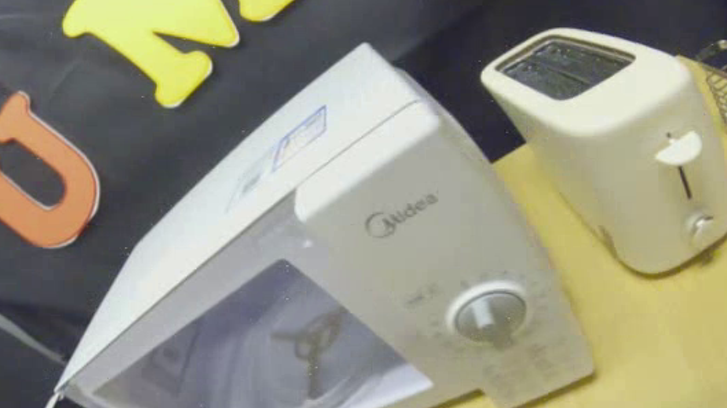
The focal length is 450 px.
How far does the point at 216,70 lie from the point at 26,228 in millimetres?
552

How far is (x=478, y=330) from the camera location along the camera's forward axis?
0.24 metres

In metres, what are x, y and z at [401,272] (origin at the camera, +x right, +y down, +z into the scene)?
(0.020, 0.038, 0.220)

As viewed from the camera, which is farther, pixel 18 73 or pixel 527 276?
pixel 18 73

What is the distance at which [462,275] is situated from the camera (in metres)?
0.22

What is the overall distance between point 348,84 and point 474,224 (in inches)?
6.64

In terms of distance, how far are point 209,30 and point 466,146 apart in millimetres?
579

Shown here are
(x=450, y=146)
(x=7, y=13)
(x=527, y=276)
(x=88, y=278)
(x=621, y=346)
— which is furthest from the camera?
(x=88, y=278)

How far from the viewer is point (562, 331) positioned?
0.820ft

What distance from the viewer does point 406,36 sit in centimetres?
63.0

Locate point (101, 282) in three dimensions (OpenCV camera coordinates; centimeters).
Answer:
(-54.4, 16.7, 79.7)

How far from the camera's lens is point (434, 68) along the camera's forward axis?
65.1 centimetres

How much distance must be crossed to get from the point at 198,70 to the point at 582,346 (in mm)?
656

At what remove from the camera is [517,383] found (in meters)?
0.27

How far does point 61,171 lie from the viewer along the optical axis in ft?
2.28

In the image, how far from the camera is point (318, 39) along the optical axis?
2.089 ft

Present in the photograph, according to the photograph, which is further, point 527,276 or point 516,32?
point 516,32

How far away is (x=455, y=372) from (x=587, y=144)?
0.708ft

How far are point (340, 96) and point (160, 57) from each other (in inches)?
19.12

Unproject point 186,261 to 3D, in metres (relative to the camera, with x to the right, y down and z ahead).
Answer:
(-0.115, 0.040, 0.270)

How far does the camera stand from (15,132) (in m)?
0.65

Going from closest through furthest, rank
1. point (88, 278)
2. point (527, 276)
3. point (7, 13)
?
1. point (527, 276)
2. point (7, 13)
3. point (88, 278)

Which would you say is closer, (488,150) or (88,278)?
(488,150)
